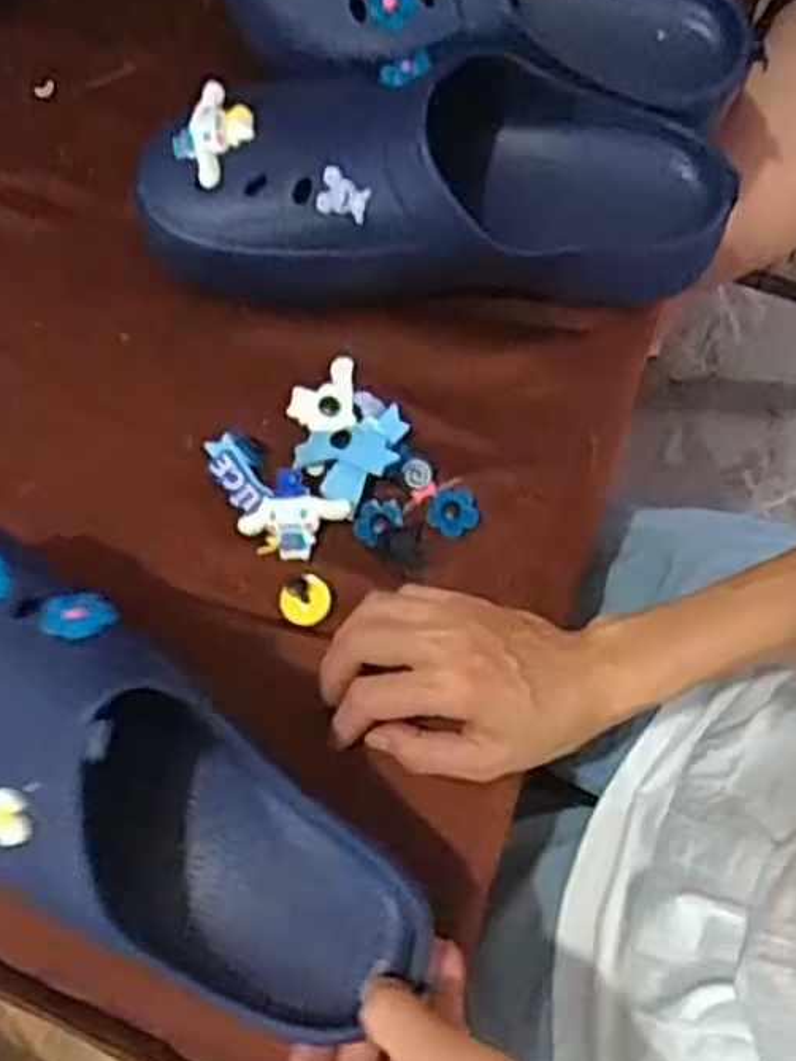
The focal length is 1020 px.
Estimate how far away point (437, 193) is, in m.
0.466
